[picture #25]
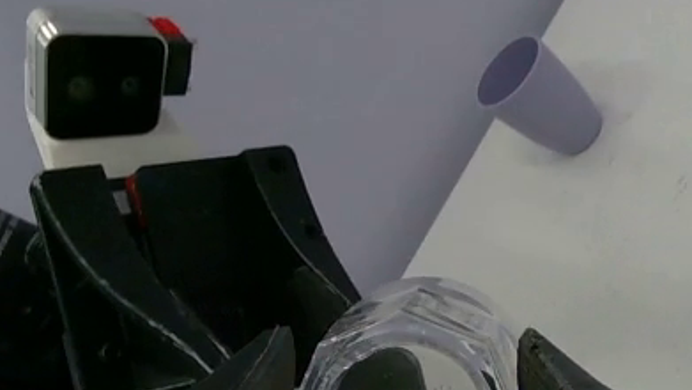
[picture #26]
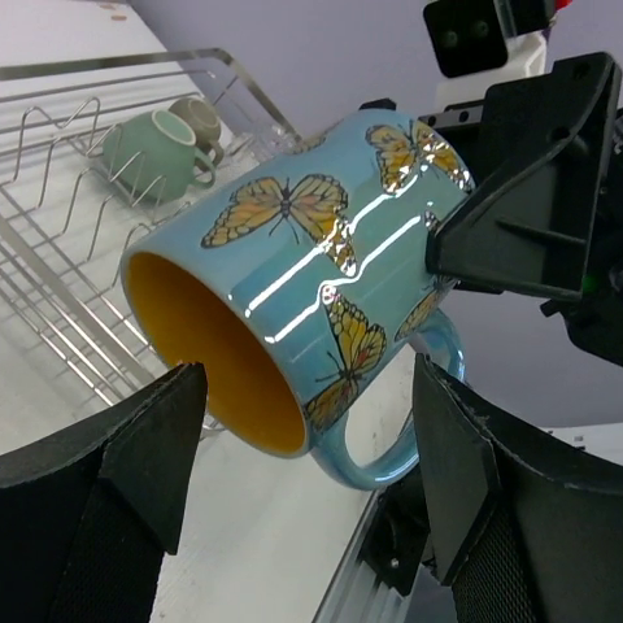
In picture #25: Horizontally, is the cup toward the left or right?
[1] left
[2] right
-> 2
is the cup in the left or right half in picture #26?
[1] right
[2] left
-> 2
